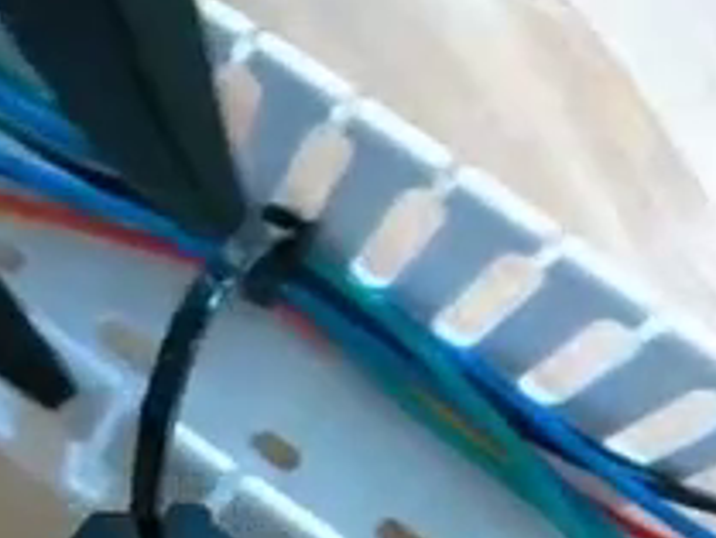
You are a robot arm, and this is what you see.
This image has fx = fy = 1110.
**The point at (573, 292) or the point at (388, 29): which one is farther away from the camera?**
the point at (388, 29)

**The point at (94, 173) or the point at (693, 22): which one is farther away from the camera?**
the point at (693, 22)

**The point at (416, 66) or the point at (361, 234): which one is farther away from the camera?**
the point at (416, 66)

